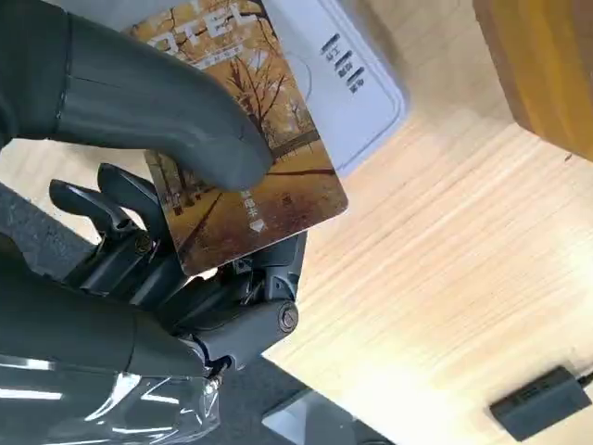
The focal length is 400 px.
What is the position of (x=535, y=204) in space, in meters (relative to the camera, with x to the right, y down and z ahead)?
(0.152, -0.012, 0.270)

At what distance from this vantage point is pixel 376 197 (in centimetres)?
24.1

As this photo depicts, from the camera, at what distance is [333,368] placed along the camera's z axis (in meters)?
0.313

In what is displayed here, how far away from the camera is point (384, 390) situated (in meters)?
0.342

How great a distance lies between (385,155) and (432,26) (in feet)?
0.217

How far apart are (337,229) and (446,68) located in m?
0.104

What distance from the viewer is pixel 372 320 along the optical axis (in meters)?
0.294

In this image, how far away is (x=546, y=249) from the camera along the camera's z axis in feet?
0.962

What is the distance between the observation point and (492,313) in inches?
12.51

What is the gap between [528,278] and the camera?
1.000 ft

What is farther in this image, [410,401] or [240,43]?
[410,401]

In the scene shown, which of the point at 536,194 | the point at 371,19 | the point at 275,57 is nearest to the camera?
the point at 275,57

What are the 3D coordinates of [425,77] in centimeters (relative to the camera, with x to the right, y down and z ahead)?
(6.5, -7.4, 21.1)

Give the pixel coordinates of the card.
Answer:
(276,202)

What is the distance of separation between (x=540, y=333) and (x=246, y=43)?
1.109ft

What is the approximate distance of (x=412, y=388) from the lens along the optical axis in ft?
1.146

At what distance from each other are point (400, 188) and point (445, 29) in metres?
0.085

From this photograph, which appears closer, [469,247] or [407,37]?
[407,37]
